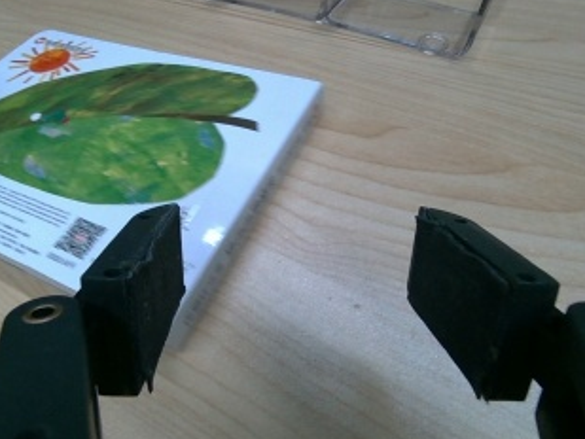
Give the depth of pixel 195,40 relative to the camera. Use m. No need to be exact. 0.24m.
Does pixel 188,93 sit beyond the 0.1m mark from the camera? Yes.
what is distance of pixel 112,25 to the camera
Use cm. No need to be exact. 26cm.
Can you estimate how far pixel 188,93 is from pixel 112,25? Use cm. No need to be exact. 11cm.
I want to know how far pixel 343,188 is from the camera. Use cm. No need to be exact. 17cm.
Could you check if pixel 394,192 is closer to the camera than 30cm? Yes.
